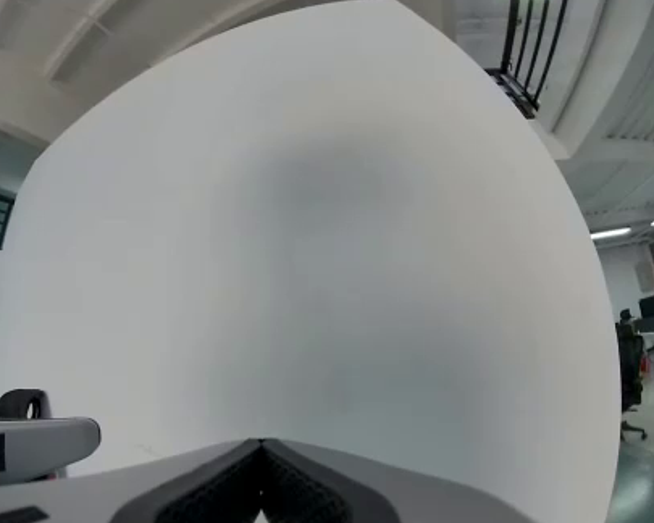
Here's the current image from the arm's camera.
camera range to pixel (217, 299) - 0.353 m.
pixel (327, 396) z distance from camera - 0.274 m.
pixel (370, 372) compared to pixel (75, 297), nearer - Pixel (370, 372).
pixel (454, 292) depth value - 0.286 m.
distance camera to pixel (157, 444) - 0.287 m.
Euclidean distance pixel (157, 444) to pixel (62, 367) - 0.518 m.
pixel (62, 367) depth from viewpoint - 0.413 m.
